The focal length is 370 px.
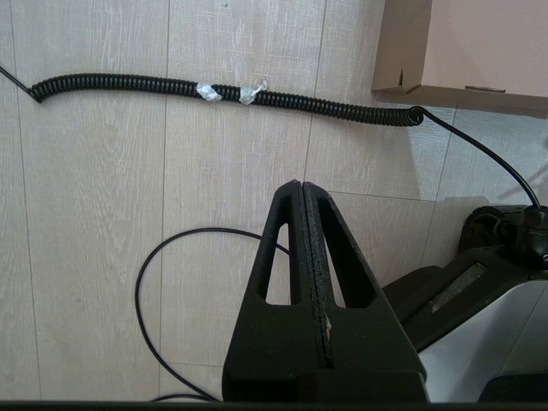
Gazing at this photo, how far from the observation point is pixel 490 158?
1.756 feet

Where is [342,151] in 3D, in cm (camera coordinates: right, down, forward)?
(9.6, -7.7, 53.1)

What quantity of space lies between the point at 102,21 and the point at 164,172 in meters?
0.211

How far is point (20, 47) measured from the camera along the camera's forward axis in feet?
1.608

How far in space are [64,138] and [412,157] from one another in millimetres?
497

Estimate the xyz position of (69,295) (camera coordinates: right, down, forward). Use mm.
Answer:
(-326, 143, 580)

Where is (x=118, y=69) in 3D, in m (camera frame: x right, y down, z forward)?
(-0.211, -0.183, 0.500)

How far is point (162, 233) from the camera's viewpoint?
55.9 centimetres

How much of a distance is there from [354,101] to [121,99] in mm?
321

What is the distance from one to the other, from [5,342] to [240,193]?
1.515ft

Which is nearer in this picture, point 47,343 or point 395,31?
point 395,31

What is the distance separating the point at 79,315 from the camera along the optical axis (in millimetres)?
584

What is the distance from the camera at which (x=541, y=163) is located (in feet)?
1.764

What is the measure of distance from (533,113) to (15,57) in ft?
2.334

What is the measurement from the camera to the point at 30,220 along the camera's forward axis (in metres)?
0.552

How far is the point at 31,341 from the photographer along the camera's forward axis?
593mm

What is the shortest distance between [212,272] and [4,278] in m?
0.330

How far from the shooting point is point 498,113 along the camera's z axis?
1.701ft

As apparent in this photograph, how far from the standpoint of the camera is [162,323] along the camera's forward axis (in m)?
0.589
